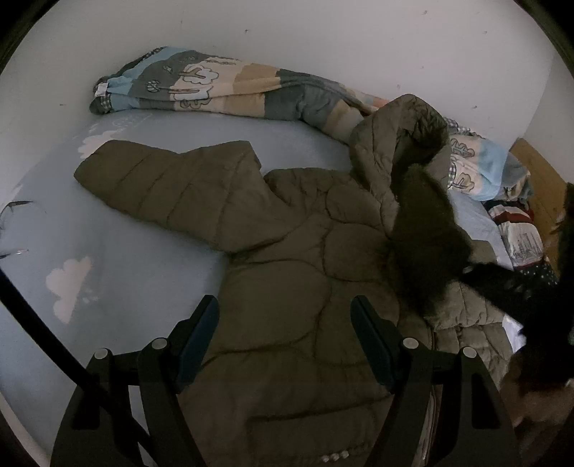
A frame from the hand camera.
What's the z-distance of the pale blue bedsheet at (118, 259) from the camera?
The pale blue bedsheet at (118, 259) sits about 23.0 centimetres away.

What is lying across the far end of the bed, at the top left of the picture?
It is a rolled or folded patchwork quilt in blue, grey and tan.

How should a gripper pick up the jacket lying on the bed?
Pinch a thick fold of the fabric firmly and lift slowly, since it is soft and will sag.

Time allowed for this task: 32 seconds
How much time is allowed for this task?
32 seconds

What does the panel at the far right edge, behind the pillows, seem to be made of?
It looks like it is made of brown wood.

